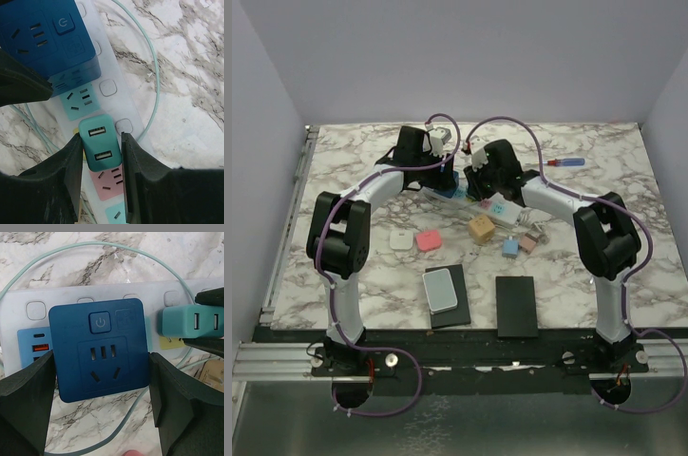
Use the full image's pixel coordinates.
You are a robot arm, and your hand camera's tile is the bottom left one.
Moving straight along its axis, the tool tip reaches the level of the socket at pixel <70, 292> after 5.9 cm.
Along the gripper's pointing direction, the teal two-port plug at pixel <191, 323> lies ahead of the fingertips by 2.4 cm.
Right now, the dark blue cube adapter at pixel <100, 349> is 2.3 cm from the gripper tips.
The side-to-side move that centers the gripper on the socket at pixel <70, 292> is 3.1 cm to the left.
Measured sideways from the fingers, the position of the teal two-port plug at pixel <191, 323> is 6.5 cm to the right.
